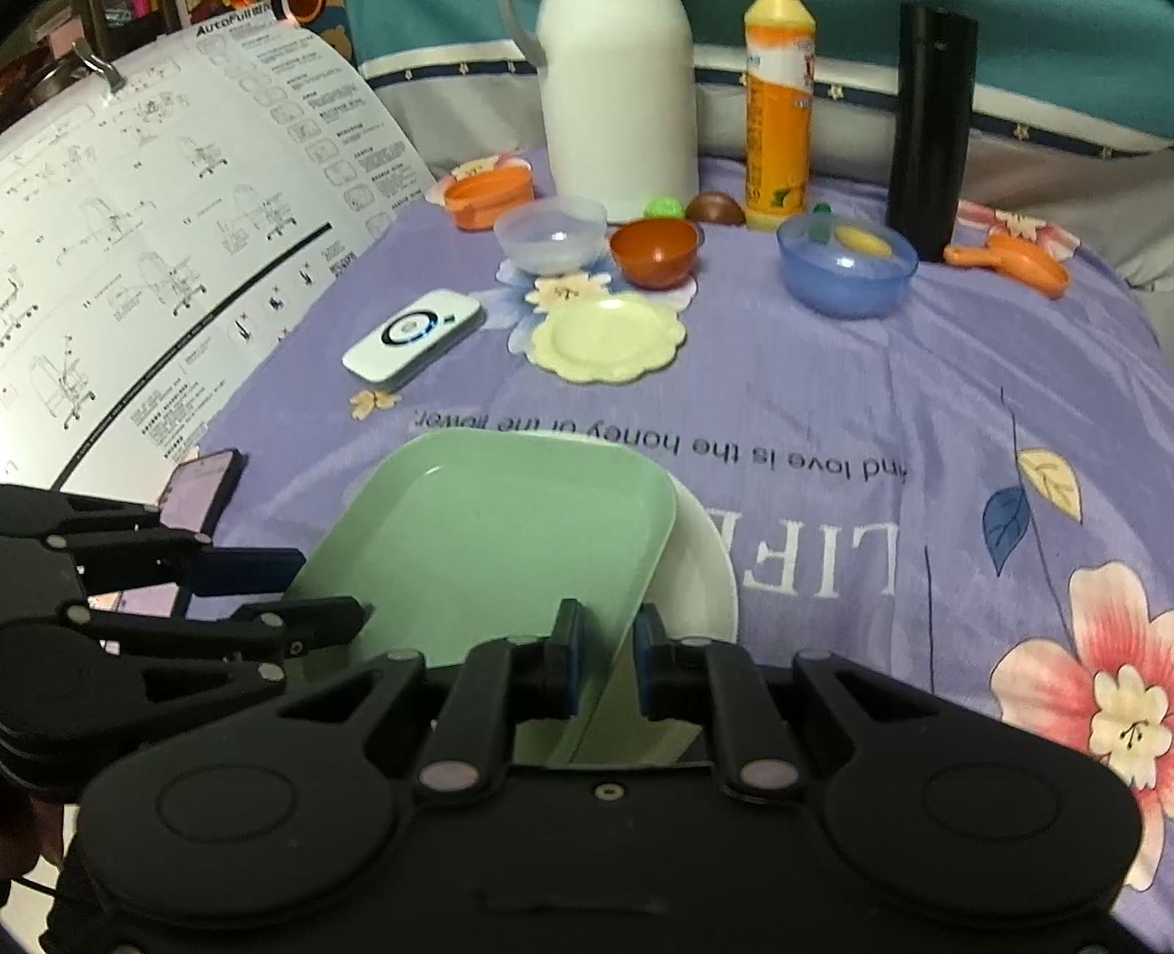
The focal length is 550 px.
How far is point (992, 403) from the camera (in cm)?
27.6
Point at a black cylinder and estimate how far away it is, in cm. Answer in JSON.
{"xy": [929, 125], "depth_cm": 30.3}
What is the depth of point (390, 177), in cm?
58.6
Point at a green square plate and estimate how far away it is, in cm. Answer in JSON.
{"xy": [500, 544], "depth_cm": 18.7}
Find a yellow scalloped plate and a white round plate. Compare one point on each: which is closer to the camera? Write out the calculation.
Yellow scalloped plate: pixel (607, 340), depth ≈ 34.4 cm
White round plate: pixel (705, 580), depth ≈ 21.2 cm
Compare the depths: 21.2 < 34.4
Answer: white round plate
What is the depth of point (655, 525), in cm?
17.4
